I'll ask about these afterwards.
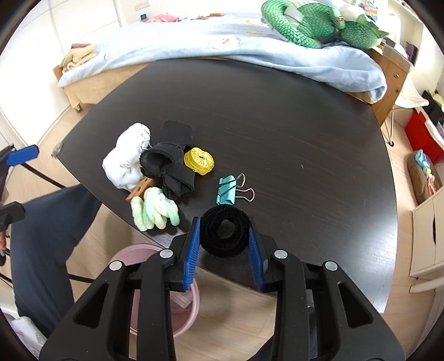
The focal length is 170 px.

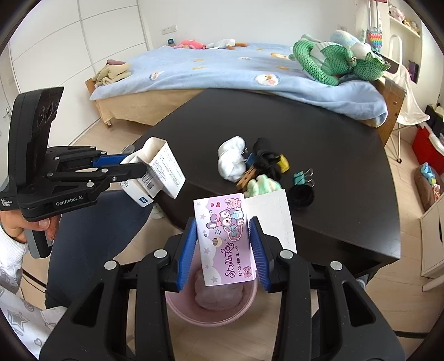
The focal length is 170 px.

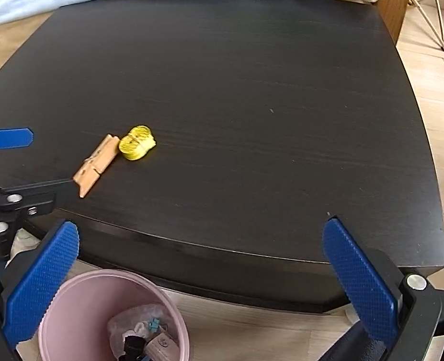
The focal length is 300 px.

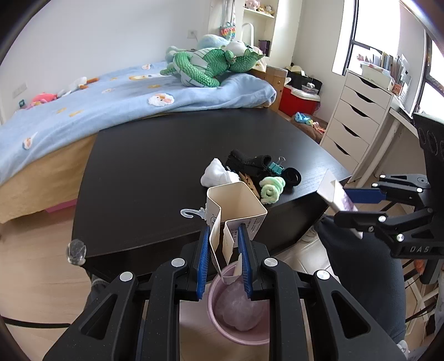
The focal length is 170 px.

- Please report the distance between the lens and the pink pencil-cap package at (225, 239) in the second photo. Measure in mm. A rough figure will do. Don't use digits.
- one hundred thirteen millimetres
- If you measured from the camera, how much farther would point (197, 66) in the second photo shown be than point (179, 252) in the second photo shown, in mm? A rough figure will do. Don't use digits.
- five hundred forty-three millimetres
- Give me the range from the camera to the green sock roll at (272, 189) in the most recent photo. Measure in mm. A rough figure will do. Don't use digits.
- two hundred forty-three millimetres
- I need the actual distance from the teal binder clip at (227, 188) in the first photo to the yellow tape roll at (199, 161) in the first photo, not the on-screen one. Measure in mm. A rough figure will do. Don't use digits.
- thirty-six millimetres
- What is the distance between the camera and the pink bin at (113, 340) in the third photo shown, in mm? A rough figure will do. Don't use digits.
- four hundred seventy millimetres
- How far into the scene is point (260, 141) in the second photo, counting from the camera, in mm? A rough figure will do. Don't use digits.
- two hundred sixty-five millimetres
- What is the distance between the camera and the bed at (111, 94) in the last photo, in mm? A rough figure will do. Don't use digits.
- five hundred seventy-seven millimetres
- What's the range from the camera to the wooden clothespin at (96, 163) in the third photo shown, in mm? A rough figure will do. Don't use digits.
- two hundred thirty millimetres
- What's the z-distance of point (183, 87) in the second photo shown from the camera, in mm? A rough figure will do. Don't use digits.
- six hundred seven millimetres
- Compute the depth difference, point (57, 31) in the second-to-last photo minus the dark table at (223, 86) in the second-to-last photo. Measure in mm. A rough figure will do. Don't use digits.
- one hundred twelve millimetres
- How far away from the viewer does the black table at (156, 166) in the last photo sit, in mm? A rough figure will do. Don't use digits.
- two hundred ninety-three millimetres
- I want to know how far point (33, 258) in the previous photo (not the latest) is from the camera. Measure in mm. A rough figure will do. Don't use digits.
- seventy-nine millimetres
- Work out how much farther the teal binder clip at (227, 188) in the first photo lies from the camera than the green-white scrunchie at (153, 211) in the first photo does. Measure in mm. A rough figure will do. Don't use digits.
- twenty-seven millimetres
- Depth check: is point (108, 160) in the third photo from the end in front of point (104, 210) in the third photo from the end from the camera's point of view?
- yes
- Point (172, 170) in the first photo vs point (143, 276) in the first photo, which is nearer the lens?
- point (143, 276) in the first photo
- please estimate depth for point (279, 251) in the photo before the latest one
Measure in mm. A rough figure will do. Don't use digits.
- one hundred ninety-five millimetres
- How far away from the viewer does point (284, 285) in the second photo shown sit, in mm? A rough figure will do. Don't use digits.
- sixty-two millimetres
